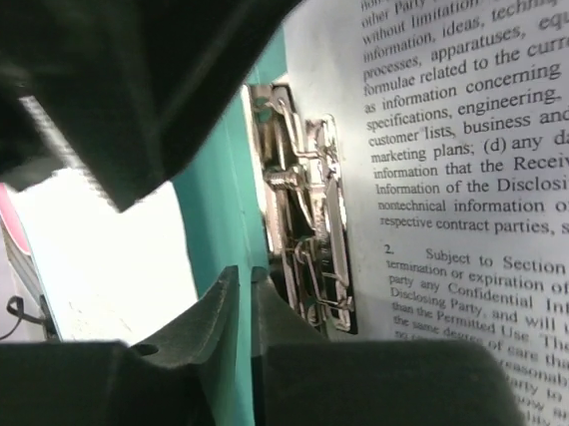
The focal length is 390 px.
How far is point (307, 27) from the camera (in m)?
0.115
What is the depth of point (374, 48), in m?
0.102
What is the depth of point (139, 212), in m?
0.202
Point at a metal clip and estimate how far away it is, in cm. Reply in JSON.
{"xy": [294, 160], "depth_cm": 13.0}
